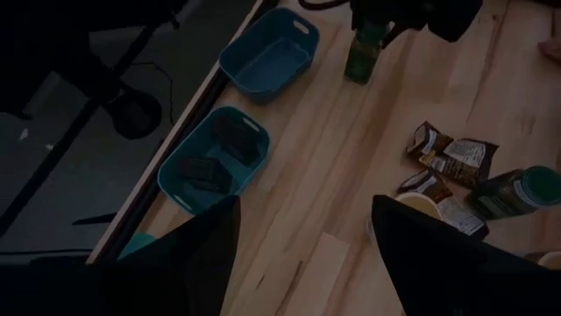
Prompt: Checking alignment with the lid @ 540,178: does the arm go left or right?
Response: Right.

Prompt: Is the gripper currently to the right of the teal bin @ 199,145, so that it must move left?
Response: Yes.

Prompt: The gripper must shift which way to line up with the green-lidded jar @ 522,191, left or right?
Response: Right.

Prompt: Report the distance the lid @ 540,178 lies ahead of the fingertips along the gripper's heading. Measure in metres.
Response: 0.187 metres.

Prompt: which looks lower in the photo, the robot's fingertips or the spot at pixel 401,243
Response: The spot at pixel 401,243.

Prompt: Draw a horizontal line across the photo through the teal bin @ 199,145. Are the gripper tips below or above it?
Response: Below.

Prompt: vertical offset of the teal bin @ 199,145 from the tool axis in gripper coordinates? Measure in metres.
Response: 0.068 metres down.

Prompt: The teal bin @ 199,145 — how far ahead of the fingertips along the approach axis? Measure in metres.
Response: 0.313 metres.

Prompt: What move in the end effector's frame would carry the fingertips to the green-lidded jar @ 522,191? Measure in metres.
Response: 0.254 metres right, 0.082 metres down, 0.184 metres forward.

